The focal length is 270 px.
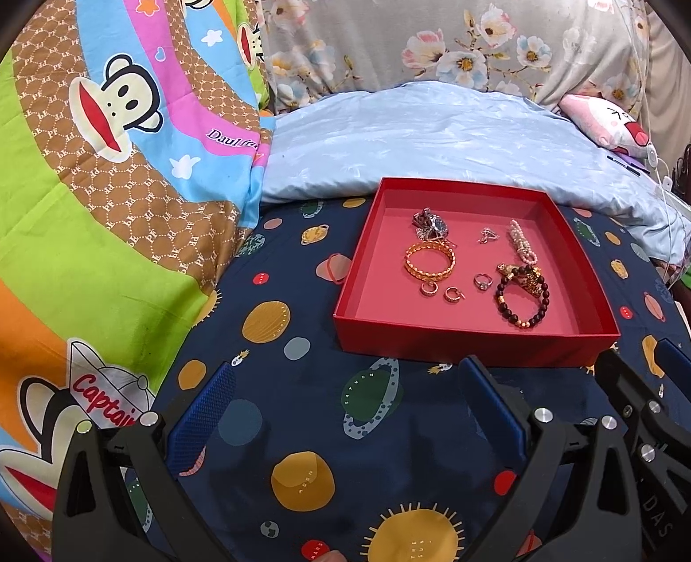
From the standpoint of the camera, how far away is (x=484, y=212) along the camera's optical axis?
33.8 cm

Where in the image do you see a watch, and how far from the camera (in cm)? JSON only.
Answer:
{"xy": [431, 225], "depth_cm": 31.4}

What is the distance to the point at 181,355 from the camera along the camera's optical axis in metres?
0.245

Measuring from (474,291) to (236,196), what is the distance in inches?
13.04

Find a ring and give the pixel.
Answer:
[483, 281]

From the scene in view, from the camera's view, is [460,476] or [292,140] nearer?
[460,476]

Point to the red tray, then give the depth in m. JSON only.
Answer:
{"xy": [472, 347], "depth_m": 0.179}

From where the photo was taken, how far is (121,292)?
203 millimetres

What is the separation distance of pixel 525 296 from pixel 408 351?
5.67 inches

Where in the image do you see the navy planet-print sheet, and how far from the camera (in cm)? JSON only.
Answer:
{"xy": [299, 412], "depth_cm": 19.2}

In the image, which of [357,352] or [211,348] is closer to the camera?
[357,352]

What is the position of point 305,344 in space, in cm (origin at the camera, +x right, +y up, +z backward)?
(-3.6, -5.7, -23.8)

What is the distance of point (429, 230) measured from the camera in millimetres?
317

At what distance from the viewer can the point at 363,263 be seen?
267 millimetres

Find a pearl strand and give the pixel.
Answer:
(523, 241)

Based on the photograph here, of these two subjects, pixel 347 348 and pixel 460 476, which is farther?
pixel 347 348

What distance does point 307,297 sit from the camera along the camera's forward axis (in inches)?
11.04

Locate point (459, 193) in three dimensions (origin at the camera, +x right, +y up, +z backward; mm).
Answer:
(154, 119, -333)

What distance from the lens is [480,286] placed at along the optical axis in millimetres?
252

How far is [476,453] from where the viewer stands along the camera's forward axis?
0.149 m

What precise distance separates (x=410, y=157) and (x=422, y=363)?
1.159ft

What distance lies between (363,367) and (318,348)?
4.4cm

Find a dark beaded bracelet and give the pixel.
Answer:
(521,298)
